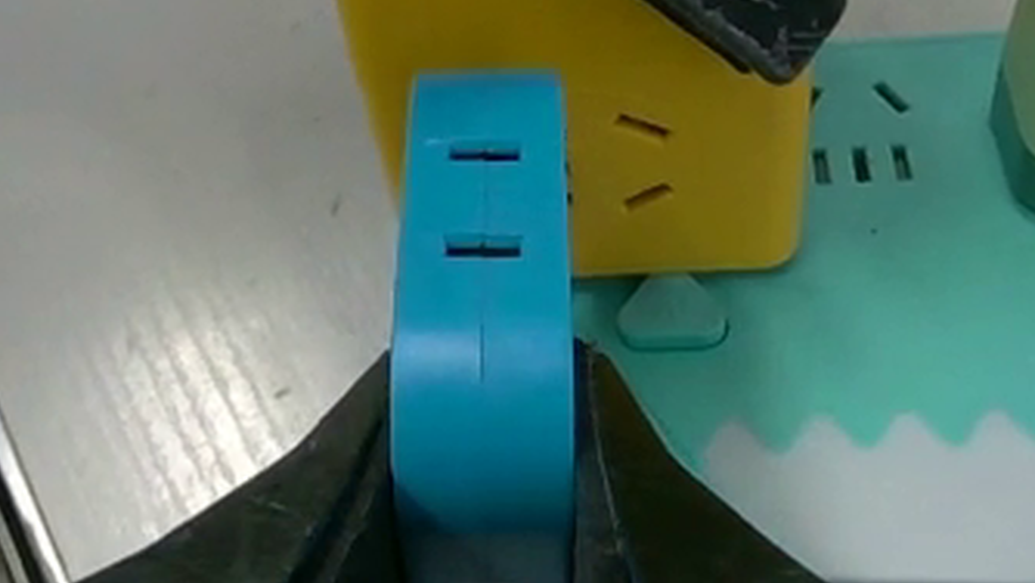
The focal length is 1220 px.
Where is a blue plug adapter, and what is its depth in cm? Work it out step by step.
Pixel: (481, 330)
Edge pixels: (391, 382), (571, 382)
Apparent size = 571 - 391 = 180 px
True size ≈ 1.6 cm
Depth = focal length · true size / apparent size = 1220 · 1.6 / 180 = 10.8 cm
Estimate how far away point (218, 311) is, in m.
0.239
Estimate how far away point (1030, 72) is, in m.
0.175
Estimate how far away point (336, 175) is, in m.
0.247
